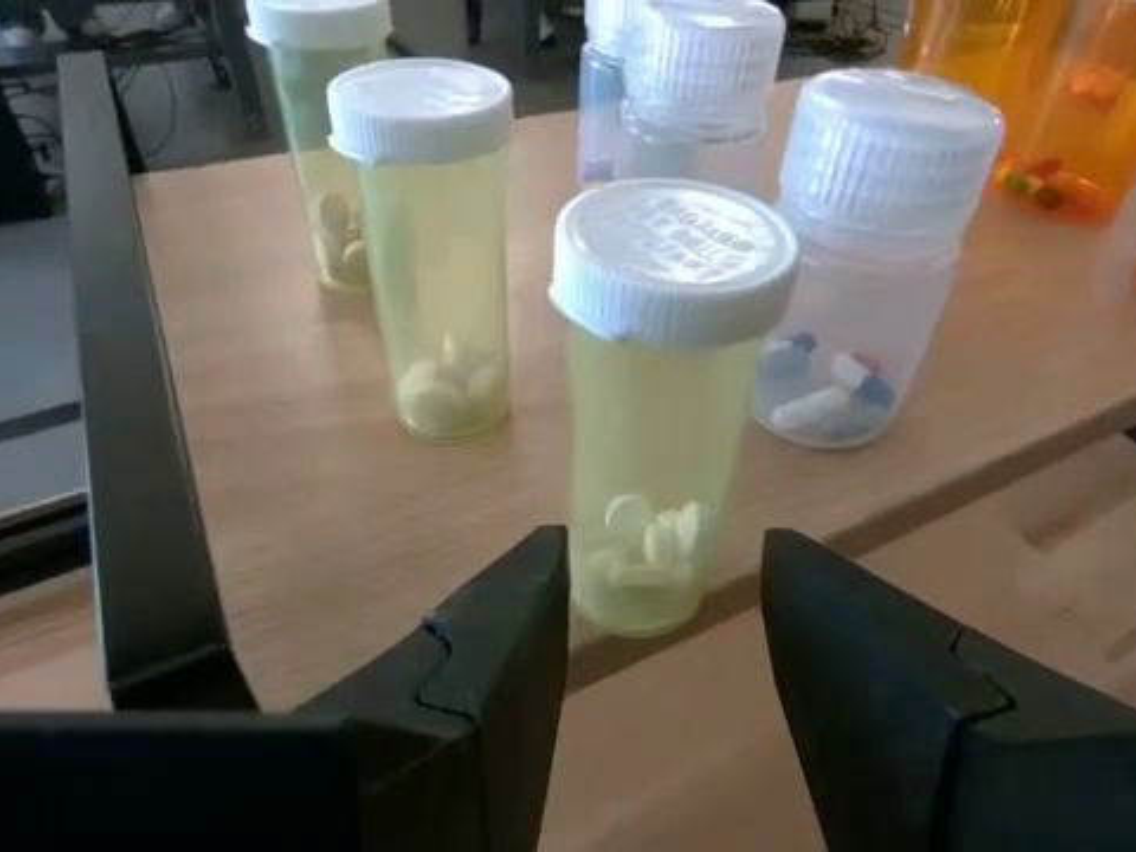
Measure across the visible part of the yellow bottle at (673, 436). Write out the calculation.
Real size: about 6.7 cm
Opposite edges: (673, 178), (673, 628)
Apparent size = 628 - 178 = 450 px
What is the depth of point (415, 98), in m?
0.11
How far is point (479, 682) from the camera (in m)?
0.06
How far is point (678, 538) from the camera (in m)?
0.11
